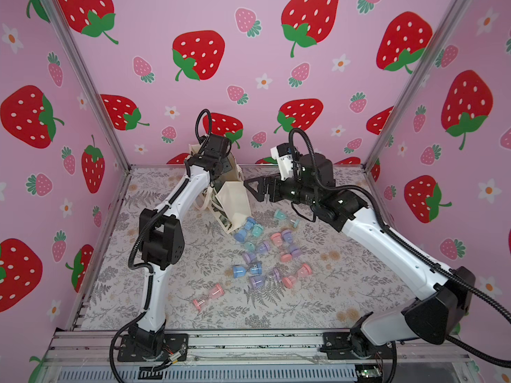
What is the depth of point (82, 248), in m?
0.927
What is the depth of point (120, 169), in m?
1.238
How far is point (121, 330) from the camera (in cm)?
67.0
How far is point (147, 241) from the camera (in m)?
0.583
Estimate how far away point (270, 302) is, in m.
0.841
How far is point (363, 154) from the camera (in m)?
1.224
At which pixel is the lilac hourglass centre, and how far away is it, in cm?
(256, 281), 84.7 cm
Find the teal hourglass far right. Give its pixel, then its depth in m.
(295, 224), 0.996 m
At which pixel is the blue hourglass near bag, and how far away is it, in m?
(250, 222), 1.010 m
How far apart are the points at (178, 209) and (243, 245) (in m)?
0.433
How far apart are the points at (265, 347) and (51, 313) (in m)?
0.650
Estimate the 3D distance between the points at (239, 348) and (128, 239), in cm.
56.1
